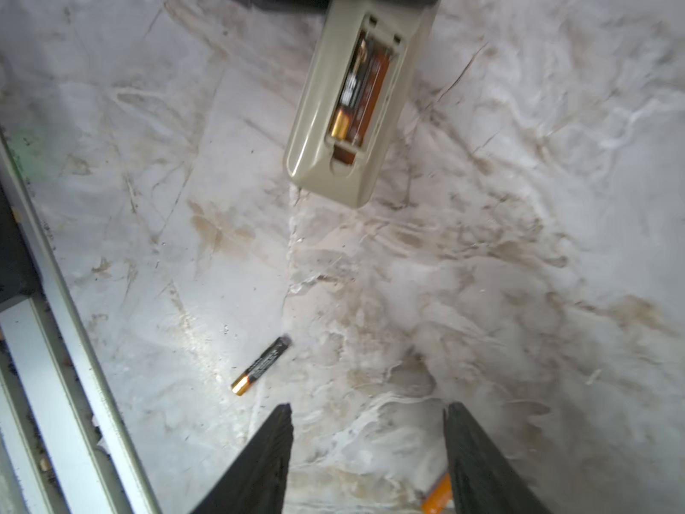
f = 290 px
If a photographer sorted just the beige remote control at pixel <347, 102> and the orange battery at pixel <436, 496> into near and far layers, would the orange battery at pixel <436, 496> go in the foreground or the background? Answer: the background
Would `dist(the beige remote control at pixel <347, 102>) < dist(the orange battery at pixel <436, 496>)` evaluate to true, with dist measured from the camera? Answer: yes
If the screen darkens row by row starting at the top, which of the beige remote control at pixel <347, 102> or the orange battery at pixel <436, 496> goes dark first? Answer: the beige remote control
